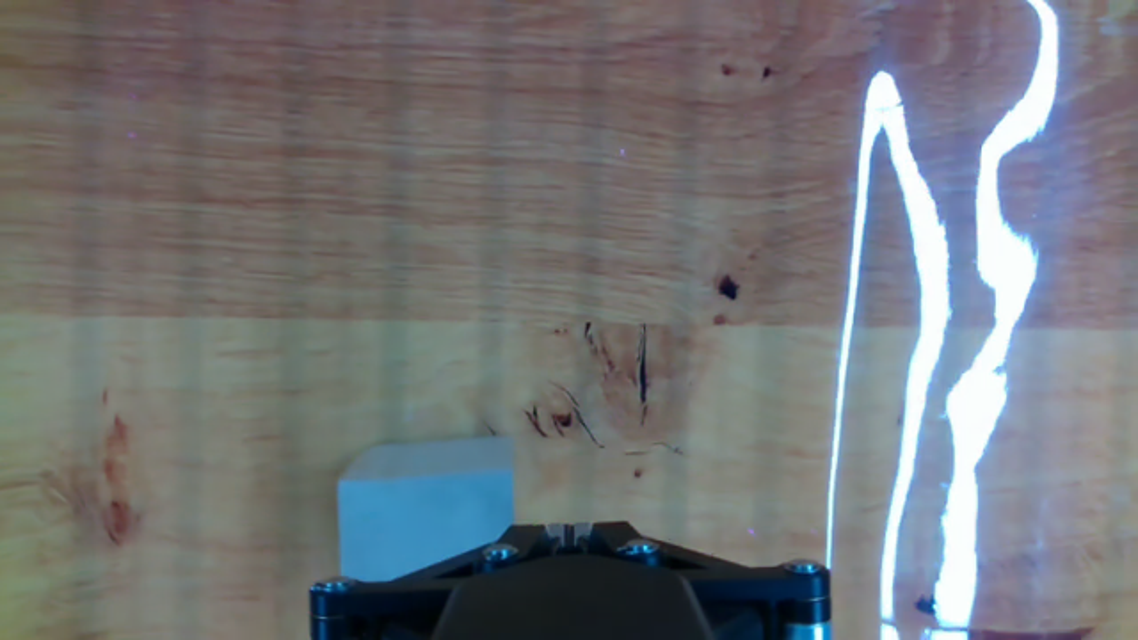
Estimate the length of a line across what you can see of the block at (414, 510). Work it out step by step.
Real size ≈ 5.9 cm
Edges: (339, 516), (512, 503)
Size in pixels = √((512 − 339)² + (516 − 503)²) = 173 px
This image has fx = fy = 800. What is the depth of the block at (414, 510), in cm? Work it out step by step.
Distance = focal length × real size ÷ size in pixels = 800 × 5.9 ÷ 173 = 27.3 cm
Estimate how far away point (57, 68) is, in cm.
31.8
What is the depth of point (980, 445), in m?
0.360
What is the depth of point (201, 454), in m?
0.330
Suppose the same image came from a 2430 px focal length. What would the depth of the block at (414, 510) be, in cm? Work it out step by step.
Distance = focal length × real size ÷ size in pixels = 2430 × 5.9 ÷ 173 = 82.9 cm
